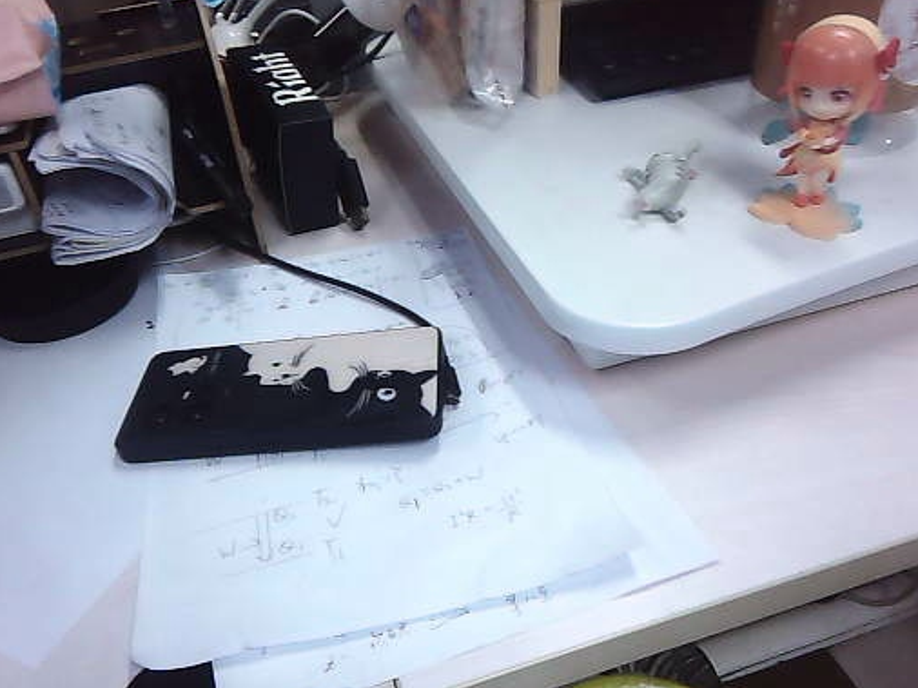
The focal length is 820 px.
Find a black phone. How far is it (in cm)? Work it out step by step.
Location: (345, 389)
Opposite edges: (128, 411), (449, 379)
Size in the image = sqrt((449 - 128)**2 + (411 - 379)**2) = 323 px
Physical size ~ 16.9 cm
Depth = focal length * physical size / size in the image = 820 * 16.9 / 323 = 42.9 cm
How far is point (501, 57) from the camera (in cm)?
55.5
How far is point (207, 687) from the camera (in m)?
0.319
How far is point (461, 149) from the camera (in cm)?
53.3
